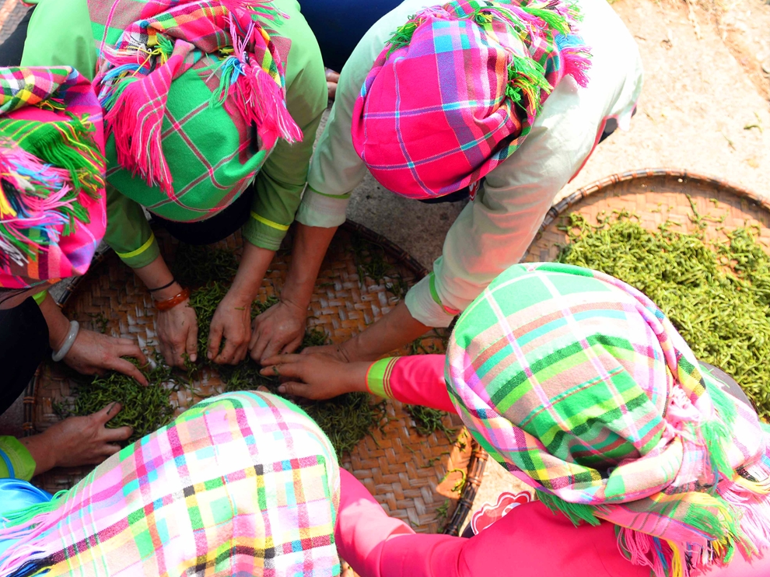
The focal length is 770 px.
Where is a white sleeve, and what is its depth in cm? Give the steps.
Pixel: (506, 211)
Edge pixels: (425, 323), (581, 90)
Size in pixels = √((581 - 425)² + (323 - 90)²) = 280 px
Physical size ≈ 38.3 cm
Distance = focal length · physical size / size in pixels = 770 · 38.3 / 280 = 105.3 cm
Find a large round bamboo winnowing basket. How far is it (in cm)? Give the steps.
Pixel: (334, 310)
Edge pixels: (72, 293), (474, 447)
Size in pixels = √((474 - 72)² + (447 - 293)²) = 430 px
Physical size ≈ 74.3 cm
Distance = focal length · physical size / size in pixels = 770 · 74.3 / 430 = 133.0 cm
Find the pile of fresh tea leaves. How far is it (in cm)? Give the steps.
Pixel: (236, 377)
Edge pixels: (57, 401), (439, 412)
Size in pixels = √((439 - 57)² + (412 - 401)²) = 382 px
Physical size ≈ 64.9 cm
Distance = focal length · physical size / size in pixels = 770 · 64.9 / 382 = 130.8 cm
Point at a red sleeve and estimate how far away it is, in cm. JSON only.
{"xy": [411, 564], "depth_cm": 102.7}
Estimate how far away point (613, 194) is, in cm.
147.8
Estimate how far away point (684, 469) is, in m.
0.79
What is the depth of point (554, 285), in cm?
87.4
